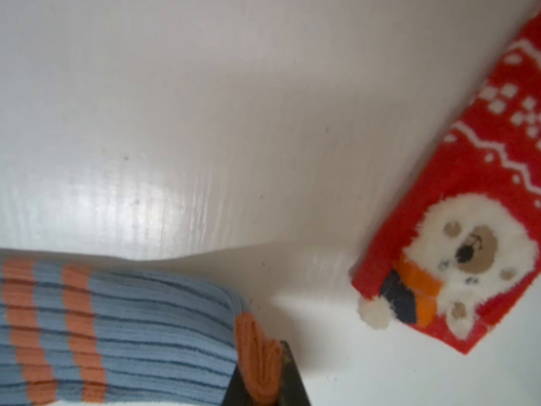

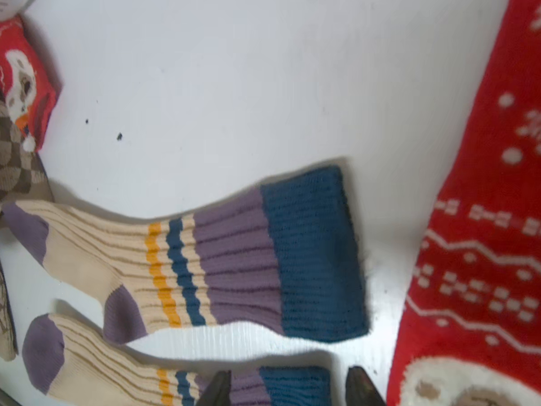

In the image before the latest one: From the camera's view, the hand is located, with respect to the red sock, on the left.
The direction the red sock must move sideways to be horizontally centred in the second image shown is right.
